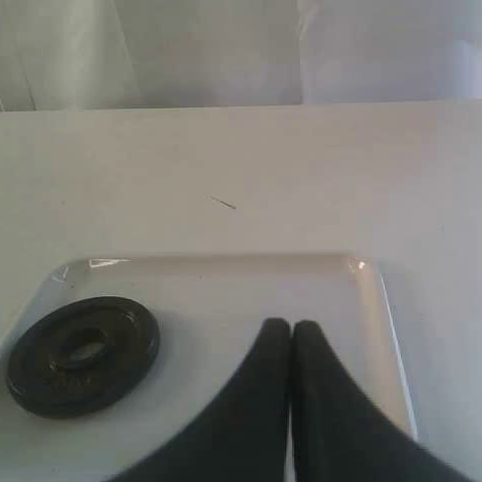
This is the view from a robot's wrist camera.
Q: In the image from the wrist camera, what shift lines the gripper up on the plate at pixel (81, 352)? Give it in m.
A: Jog 0.134 metres left and 0.124 metres down.
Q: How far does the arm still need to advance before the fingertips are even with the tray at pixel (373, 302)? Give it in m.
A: Estimated 0.208 metres.
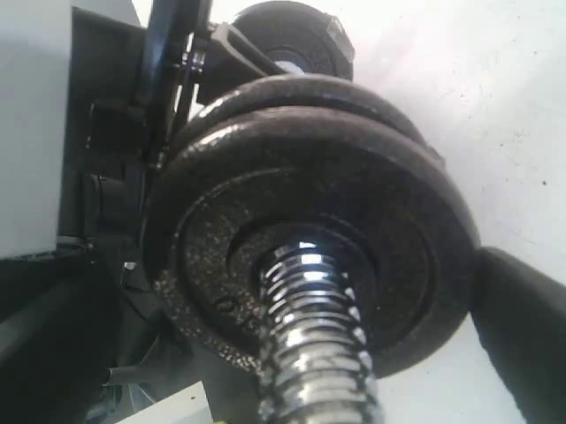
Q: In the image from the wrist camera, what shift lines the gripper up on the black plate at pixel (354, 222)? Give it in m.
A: Jog 0.015 metres right and 0.034 metres up.
